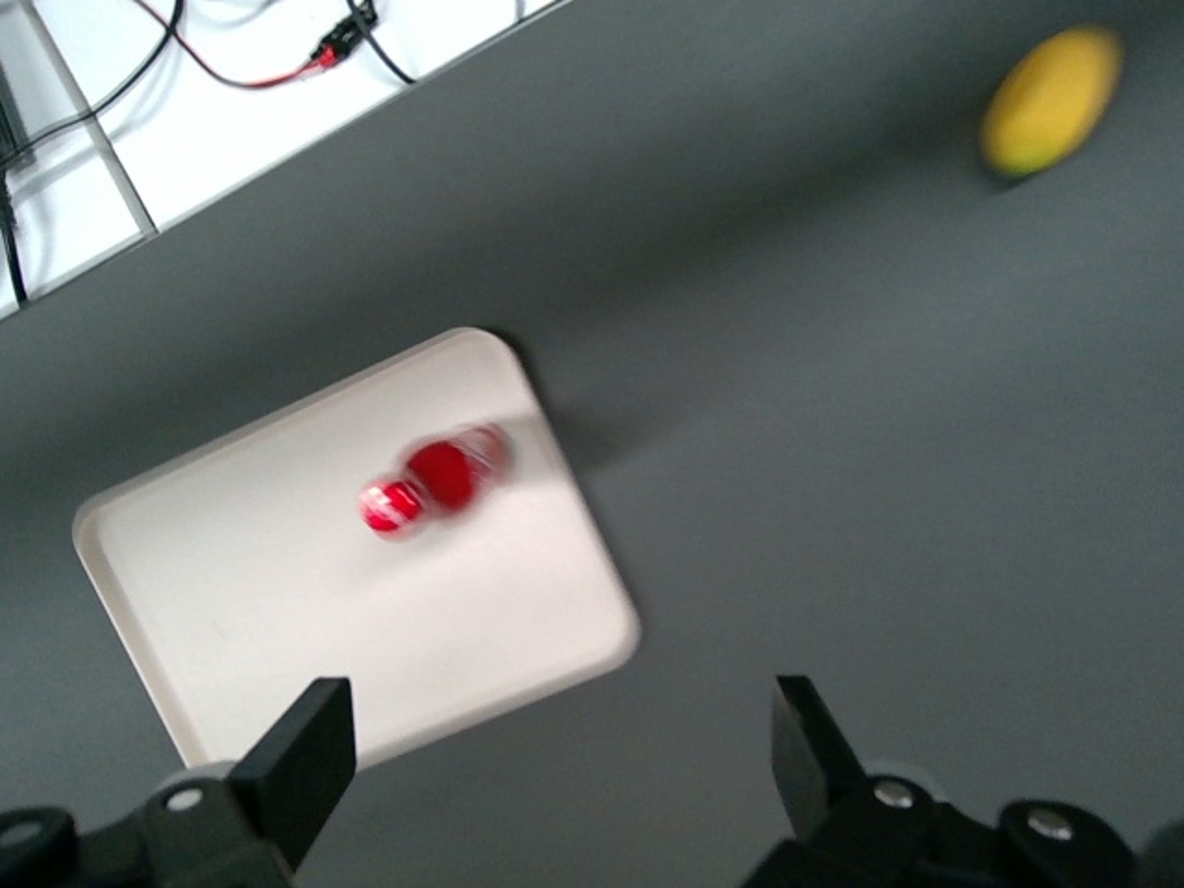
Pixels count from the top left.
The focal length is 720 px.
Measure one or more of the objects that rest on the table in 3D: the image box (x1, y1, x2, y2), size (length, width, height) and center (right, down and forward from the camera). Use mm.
yellow mango: [980, 26, 1123, 178], [125, 59, 55], [297, -225, 443] mm

